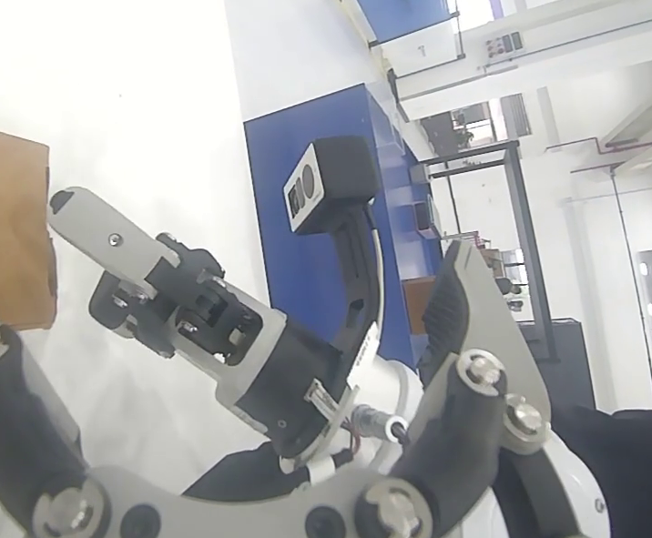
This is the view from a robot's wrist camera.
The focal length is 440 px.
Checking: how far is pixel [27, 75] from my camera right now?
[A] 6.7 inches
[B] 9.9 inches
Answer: B
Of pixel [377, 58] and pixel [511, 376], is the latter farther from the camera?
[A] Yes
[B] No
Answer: B
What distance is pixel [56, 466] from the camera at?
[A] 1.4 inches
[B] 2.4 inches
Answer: B
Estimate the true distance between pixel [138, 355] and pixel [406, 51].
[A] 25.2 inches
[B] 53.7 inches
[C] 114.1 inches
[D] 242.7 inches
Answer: D
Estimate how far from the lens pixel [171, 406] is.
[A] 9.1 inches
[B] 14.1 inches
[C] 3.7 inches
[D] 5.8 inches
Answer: B
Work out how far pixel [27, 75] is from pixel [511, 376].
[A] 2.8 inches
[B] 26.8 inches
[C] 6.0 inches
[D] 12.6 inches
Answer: D
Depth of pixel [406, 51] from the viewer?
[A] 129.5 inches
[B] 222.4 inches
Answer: B
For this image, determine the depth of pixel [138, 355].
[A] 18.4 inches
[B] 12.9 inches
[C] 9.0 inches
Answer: B
